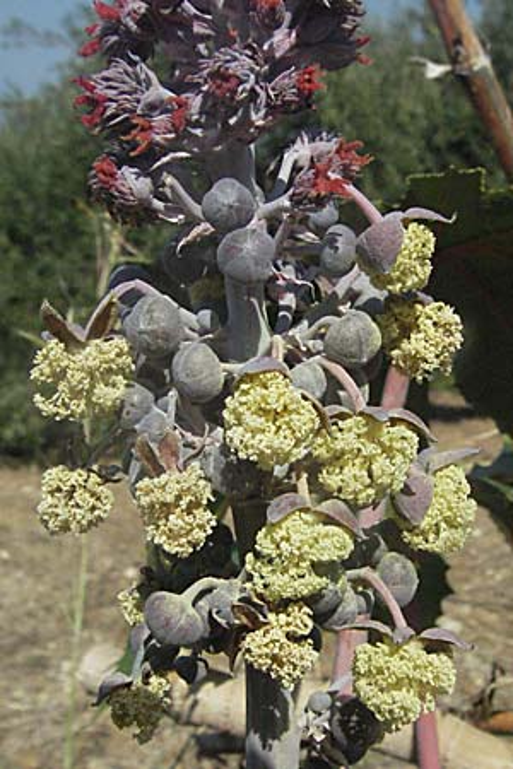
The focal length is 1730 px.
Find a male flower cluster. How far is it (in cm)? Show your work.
Pixel: (400, 680)
Opposite edges: (354, 680), (454, 680)
Size in pixels = 454 - 354 = 100 px
Actual size: about 1.5 cm
Depth = focal length * actual size / size in pixels = 1730 * 1.5 / 100 = 25.9 cm
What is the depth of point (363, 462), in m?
0.254
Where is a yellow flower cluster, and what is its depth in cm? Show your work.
Pixel: (365, 458)
Opposite edges: (320, 470), (418, 443)
Size in pixels = sqrt((418 - 320)^2 + (470 - 443)^2) = 102 px
Actual size: about 1.5 cm
Depth = focal length * actual size / size in pixels = 1730 * 1.5 / 102 = 25.4 cm
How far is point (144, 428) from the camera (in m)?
0.269
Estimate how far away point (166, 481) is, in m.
0.256
